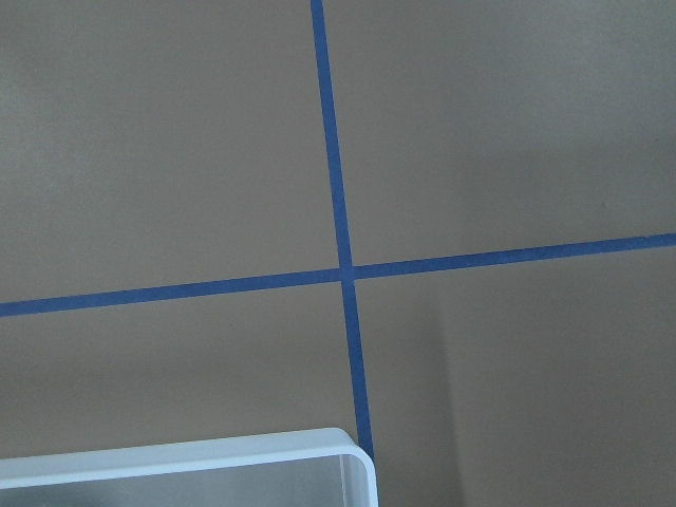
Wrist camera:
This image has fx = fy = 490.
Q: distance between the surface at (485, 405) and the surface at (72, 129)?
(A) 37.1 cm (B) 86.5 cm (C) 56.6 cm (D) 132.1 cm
A
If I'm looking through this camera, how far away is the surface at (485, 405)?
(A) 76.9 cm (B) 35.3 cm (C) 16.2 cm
B
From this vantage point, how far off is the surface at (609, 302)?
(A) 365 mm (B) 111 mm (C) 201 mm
A
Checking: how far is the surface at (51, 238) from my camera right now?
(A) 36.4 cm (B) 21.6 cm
A
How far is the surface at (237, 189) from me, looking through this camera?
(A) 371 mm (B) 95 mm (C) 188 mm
A
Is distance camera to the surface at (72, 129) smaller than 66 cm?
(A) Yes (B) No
A
